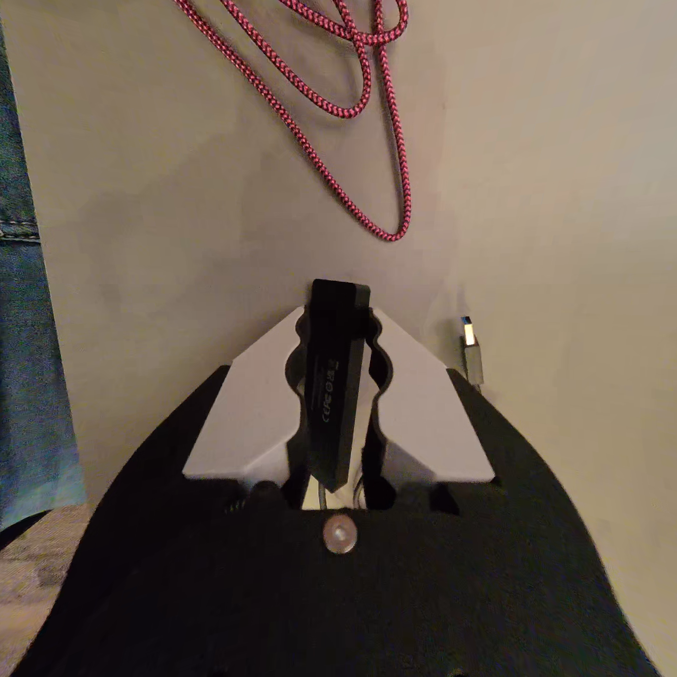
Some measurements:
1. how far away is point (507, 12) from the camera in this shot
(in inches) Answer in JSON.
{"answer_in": 5.3}
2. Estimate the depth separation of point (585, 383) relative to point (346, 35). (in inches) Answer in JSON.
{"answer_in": 2.3}
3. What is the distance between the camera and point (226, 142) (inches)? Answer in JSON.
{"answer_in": 5.3}
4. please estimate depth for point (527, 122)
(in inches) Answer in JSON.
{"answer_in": 5.7}
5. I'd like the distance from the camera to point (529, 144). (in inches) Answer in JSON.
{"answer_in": 5.8}
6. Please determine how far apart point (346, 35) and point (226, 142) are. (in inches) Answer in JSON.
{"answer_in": 2.7}
